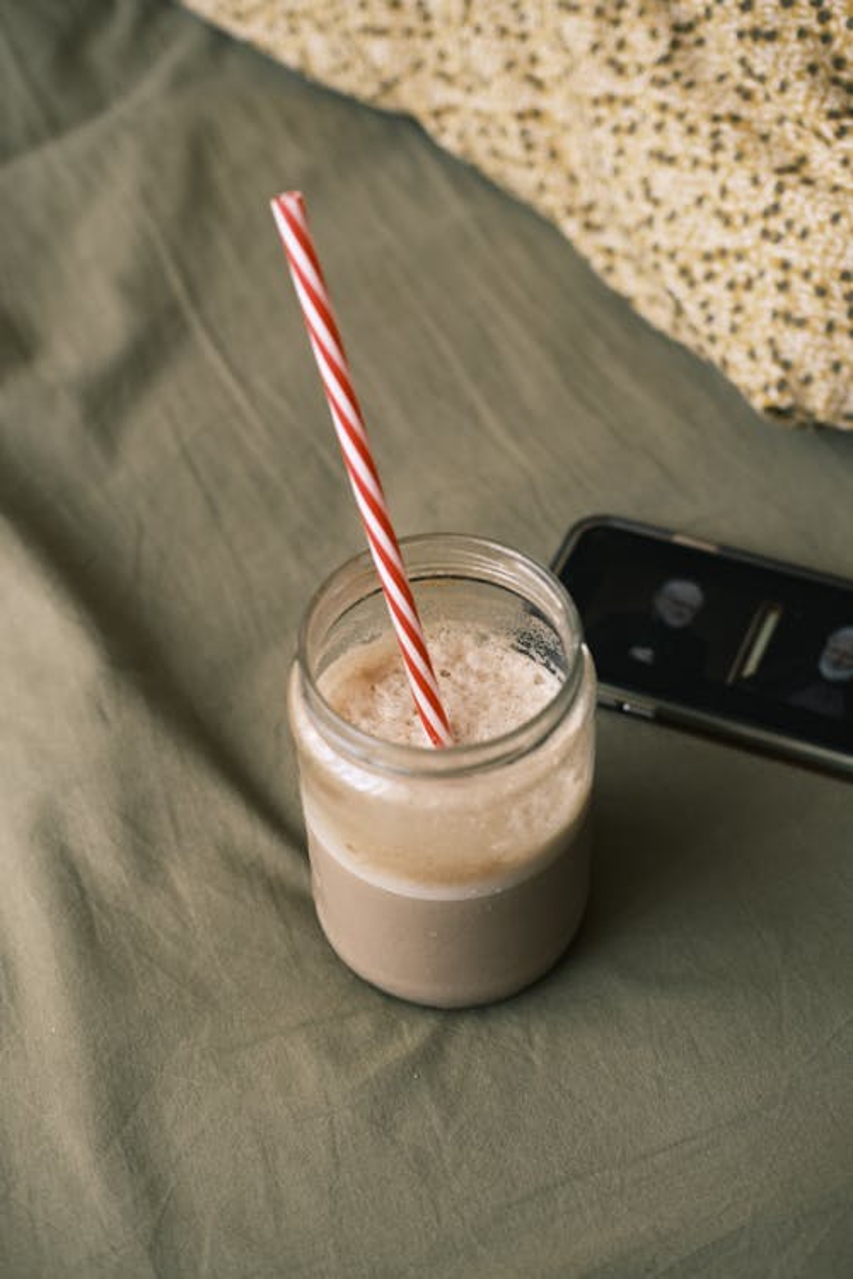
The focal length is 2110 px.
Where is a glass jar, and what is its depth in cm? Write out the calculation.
Position in the image: (456, 810)
Endpoints: (446, 534), (449, 1005)
Apparent size = √((449 − 446)² + (1005 − 534)²) = 471 px
Physical size ≈ 12.3 cm
Depth = focal length × physical size / apparent size = 2110 × 12.3 / 471 = 55.1 cm
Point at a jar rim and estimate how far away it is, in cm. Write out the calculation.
Position in the image: (430, 568)
Endpoints: (318, 718), (560, 585)
Apparent size = √((560 − 318)² + (718 − 585)²) = 276 px
Physical size ≈ 7.2 cm
Depth = focal length × physical size / apparent size = 2110 × 7.2 / 276 = 55.0 cm
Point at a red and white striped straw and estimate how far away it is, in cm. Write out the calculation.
Position in the image: (359, 457)
Endpoints: (287, 191), (441, 744)
Apparent size = √((441 − 287)² + (744 − 191)²) = 574 px
Physical size ≈ 14.2 cm
Depth = focal length × physical size / apparent size = 2110 × 14.2 / 574 = 52.2 cm
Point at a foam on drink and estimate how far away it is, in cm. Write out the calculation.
Position in the image: (463, 682)
Endpoints: (321, 689), (560, 682)
Apparent size = √((560 − 321)² + (689 − 682)²) = 239 px
Physical size ≈ 6.5 cm
Depth = focal length × physical size / apparent size = 2110 × 6.5 / 239 = 57.4 cm
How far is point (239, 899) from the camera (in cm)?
60.8
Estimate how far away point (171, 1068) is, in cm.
57.2
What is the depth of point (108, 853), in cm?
61.7
